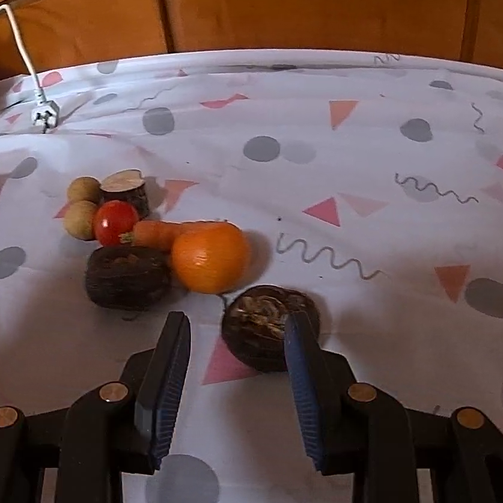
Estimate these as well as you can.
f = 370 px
What depth does the camera see the carrot seen at (159, 235) at?
1: 41.6 centimetres
2: 10.4 centimetres
3: 20.8 centimetres
4: 83.1 centimetres
3
At what distance from the camera does the tan fruit seen at (79, 214) appear?
1: 7.2 centimetres
2: 22.3 centimetres
3: 10.5 centimetres
4: 15.3 centimetres
2
Does the orange seen at (209, 258) have a width larger than 2 centimetres?
1: No
2: Yes
2
If I'm looking through this camera, how far away is the orange seen at (209, 258)?
1: 30.4 centimetres
2: 17.9 centimetres
2
What is the true 3D distance from the tan fruit seen at (79, 214) to the carrot seen at (159, 235)?
1: 2.6 centimetres
2: 3.9 centimetres
3: 9.1 centimetres
4: 6.0 centimetres
4
